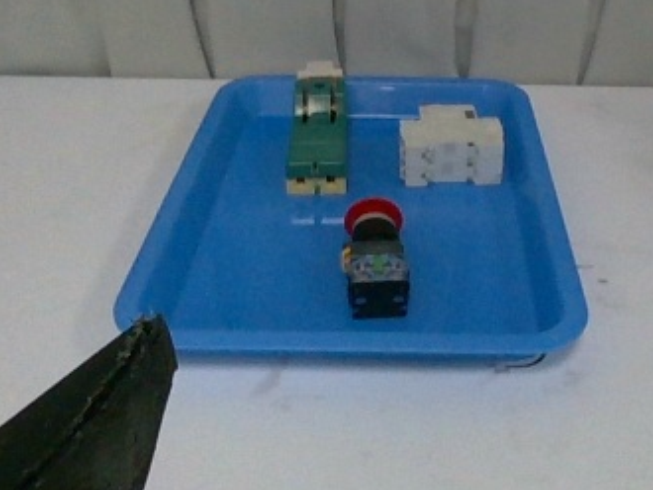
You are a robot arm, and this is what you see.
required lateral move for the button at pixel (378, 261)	left
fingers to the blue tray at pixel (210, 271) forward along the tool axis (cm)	33.2
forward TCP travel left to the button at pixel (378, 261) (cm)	30.7
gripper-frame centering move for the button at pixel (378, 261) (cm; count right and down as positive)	-2.5, 22.3
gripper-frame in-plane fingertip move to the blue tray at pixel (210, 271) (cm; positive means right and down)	-13.6, 25.0
